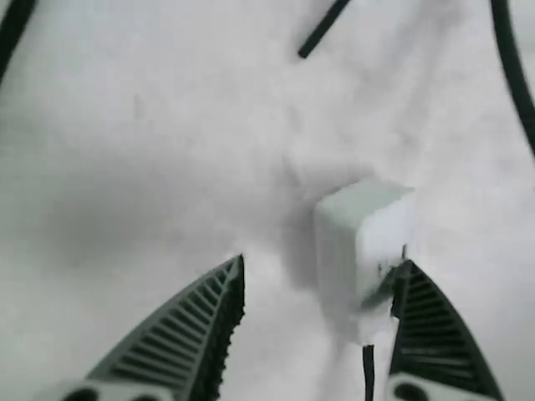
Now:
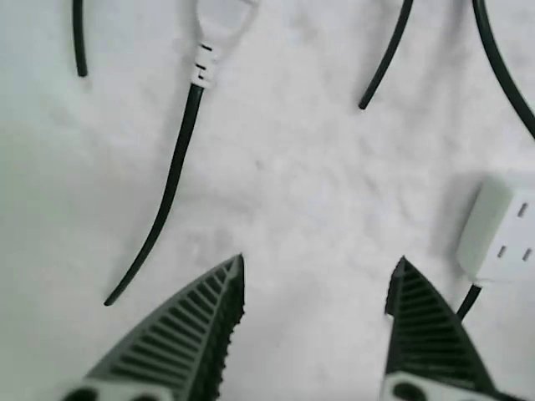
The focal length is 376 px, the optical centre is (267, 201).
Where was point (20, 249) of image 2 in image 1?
out of view
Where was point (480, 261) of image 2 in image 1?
hidden
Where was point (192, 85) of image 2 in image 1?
out of view
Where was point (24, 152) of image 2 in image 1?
out of view
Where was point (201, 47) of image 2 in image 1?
out of view
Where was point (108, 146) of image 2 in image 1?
out of view
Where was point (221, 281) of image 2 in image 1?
on the gripper
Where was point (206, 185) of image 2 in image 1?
[50, 119]
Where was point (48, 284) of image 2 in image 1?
out of view
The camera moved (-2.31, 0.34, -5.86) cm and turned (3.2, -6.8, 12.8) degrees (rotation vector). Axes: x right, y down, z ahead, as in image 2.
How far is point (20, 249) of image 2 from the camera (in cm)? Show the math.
Match in image 1: out of view, so can't triangulate
Estimated depth ~ 18.8 cm
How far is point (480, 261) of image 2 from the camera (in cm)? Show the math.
Match in image 1: hidden, so can't triangulate
Estimated depth ~ 16.9 cm
